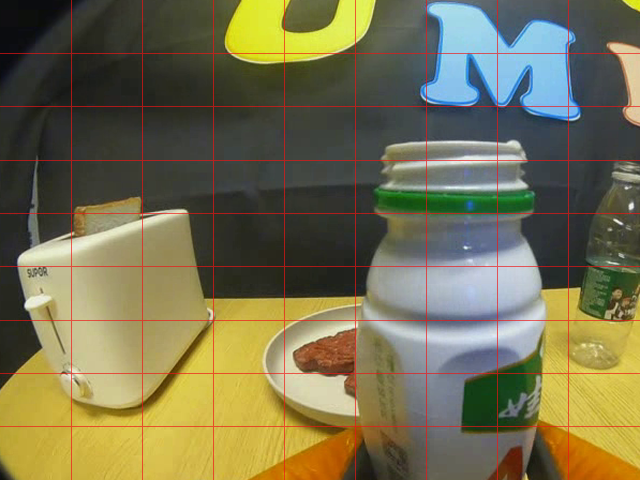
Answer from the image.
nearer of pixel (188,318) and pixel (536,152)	Pixel (188,318)
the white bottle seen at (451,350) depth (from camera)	68 millimeters
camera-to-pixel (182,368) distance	340 millimeters
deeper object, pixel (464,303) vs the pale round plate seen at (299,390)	The pale round plate seen at (299,390)
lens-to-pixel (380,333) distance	82 millimeters
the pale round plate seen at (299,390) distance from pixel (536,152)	589 millimeters
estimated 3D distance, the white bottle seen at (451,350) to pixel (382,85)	588 millimeters
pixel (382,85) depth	546 millimeters
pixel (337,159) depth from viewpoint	578 millimeters
